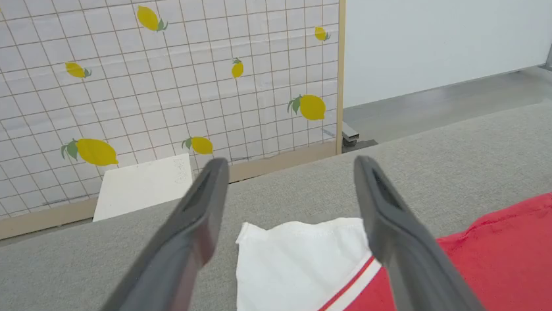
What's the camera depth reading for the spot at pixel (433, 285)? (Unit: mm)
64 mm
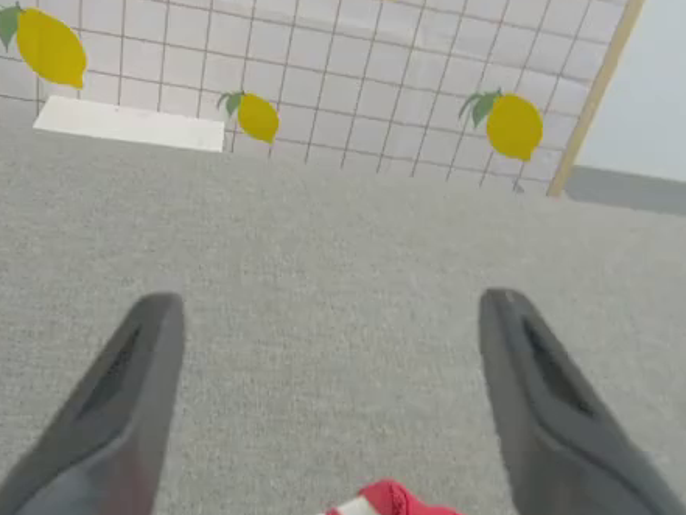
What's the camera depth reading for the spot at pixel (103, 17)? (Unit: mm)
876 mm
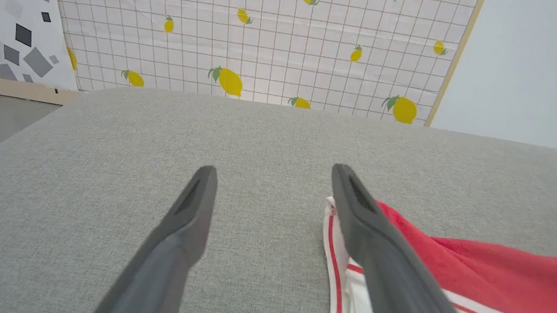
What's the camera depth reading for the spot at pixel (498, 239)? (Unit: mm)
277 mm
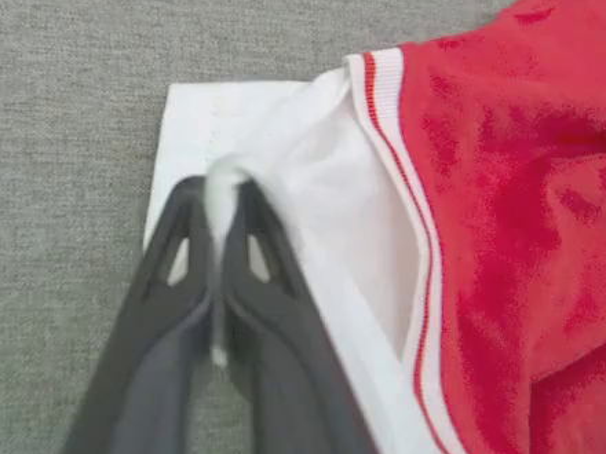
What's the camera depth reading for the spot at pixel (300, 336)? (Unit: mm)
77 mm
